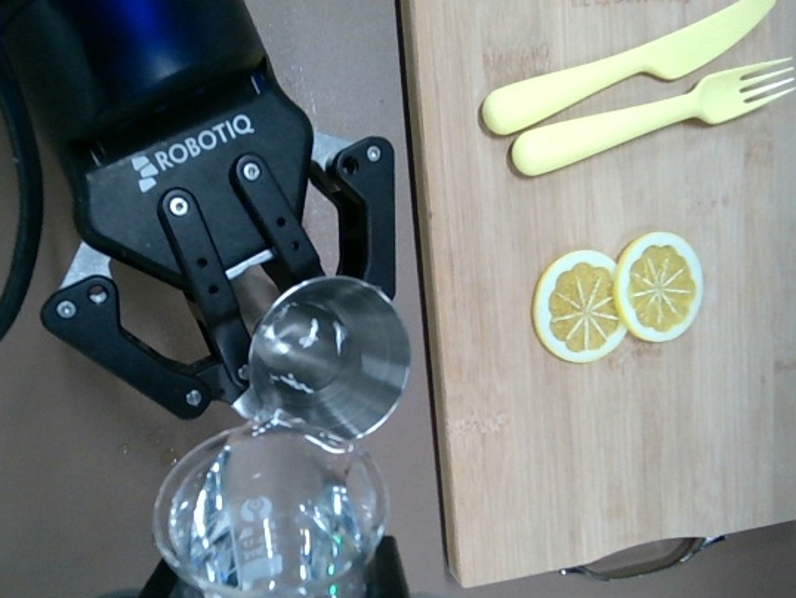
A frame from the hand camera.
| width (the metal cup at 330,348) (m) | 0.044 |
